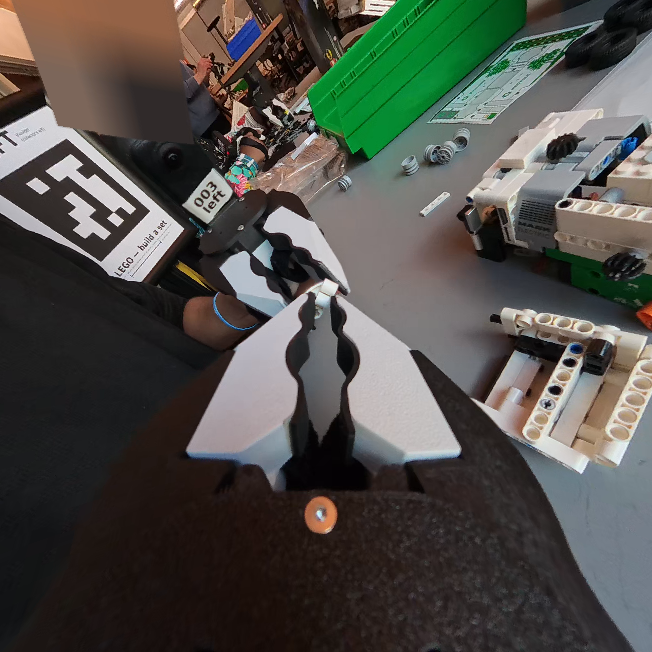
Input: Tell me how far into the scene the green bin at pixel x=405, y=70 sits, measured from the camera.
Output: Its depth is about 37.4 centimetres.
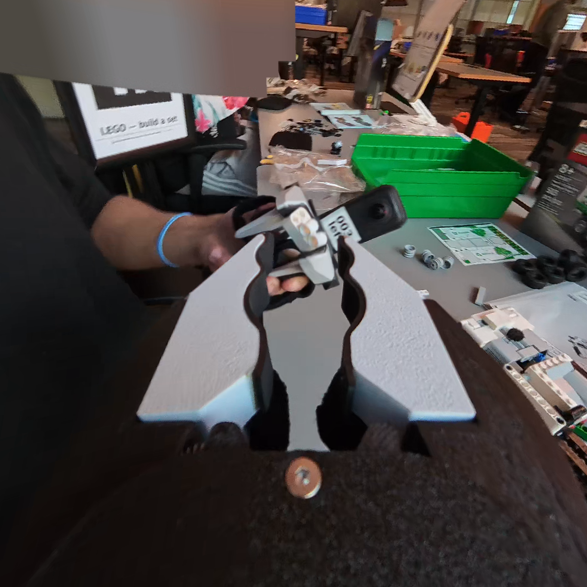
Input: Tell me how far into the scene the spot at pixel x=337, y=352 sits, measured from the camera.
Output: Its depth is about 34.7 centimetres.
